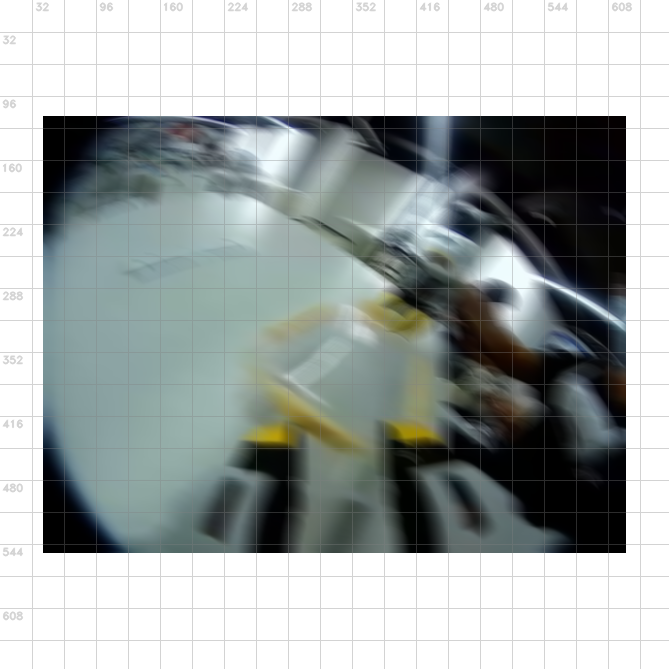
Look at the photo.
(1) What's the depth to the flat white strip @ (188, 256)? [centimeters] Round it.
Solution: 28 centimetres
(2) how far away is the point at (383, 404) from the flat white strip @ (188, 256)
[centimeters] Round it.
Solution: 45 centimetres
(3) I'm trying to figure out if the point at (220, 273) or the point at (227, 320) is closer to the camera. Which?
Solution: the point at (227, 320)
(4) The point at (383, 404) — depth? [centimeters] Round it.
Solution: 27 centimetres
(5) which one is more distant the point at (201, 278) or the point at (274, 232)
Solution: the point at (274, 232)
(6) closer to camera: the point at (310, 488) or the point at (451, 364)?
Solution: the point at (310, 488)
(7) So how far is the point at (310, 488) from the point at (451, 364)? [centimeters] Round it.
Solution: 132 centimetres
